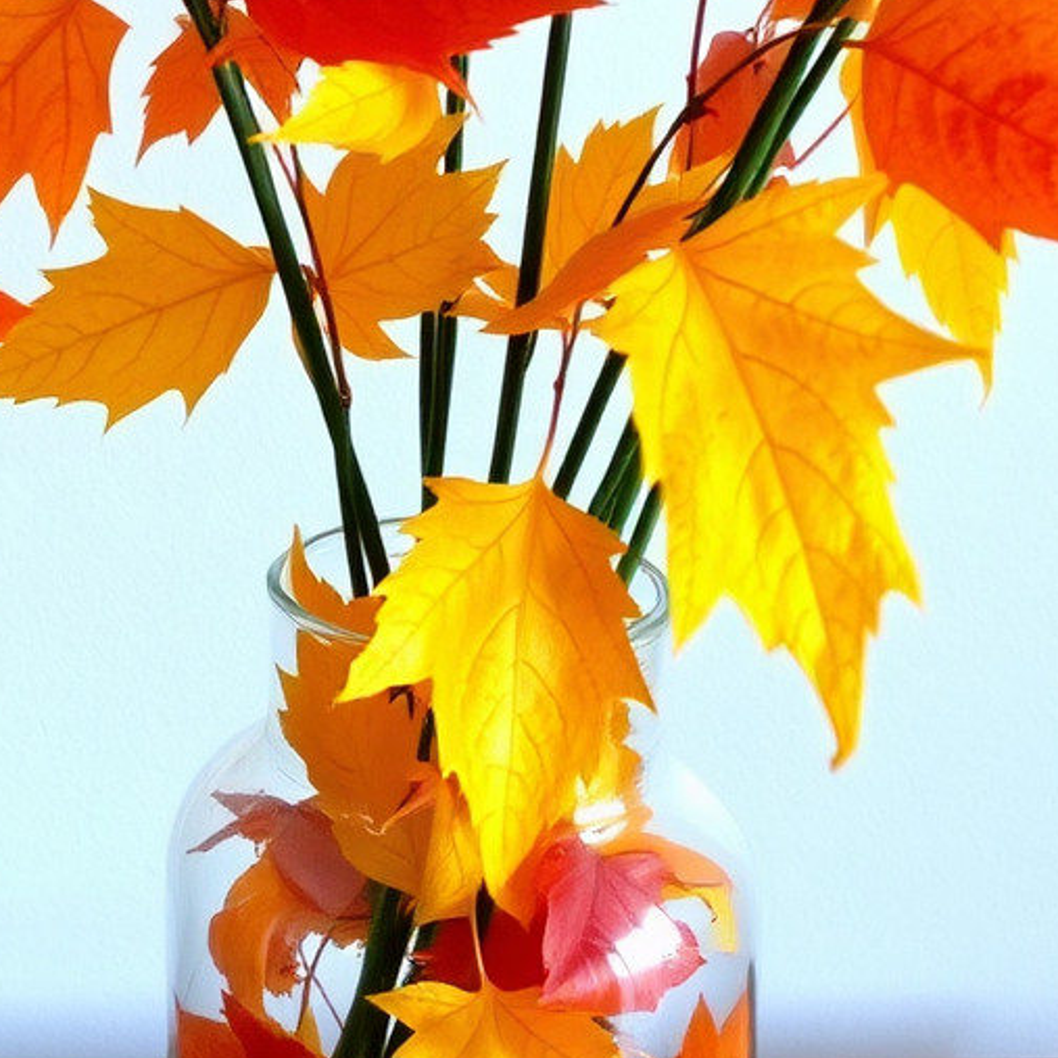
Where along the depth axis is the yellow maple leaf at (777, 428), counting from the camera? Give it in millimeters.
Looks like 801 millimeters.

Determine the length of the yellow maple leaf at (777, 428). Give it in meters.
0.108 meters or so.

